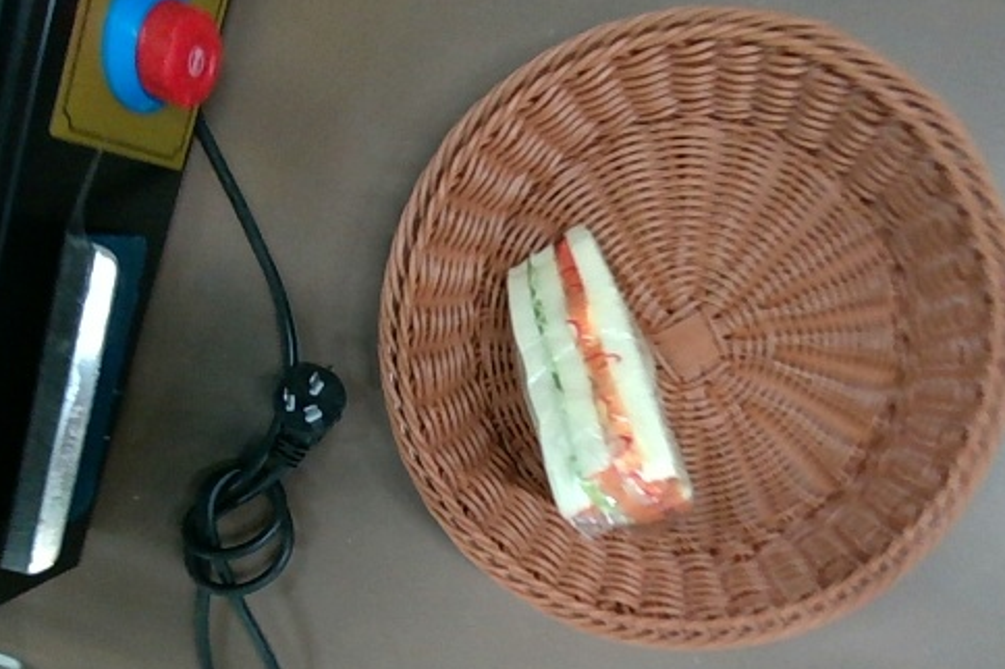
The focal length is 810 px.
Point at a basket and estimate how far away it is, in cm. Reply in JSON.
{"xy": [794, 215], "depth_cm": 39.1}
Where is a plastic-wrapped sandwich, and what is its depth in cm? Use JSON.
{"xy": [609, 449], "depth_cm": 31.7}
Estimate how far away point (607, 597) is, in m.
0.407
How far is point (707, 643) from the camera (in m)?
0.396
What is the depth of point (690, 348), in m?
0.404
